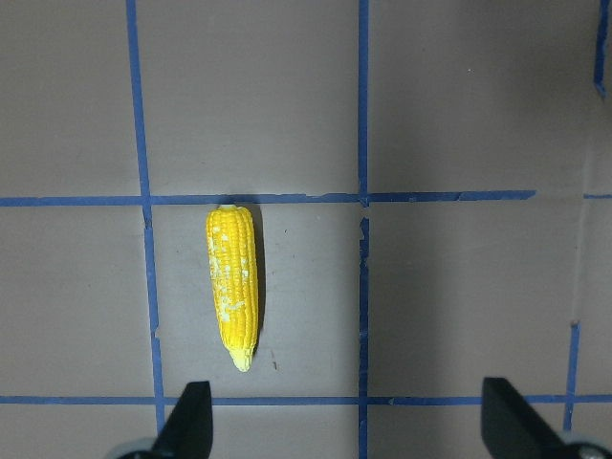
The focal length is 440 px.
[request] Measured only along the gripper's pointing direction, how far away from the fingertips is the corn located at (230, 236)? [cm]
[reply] Something like 28.2cm.
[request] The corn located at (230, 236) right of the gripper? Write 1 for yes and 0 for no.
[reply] 0
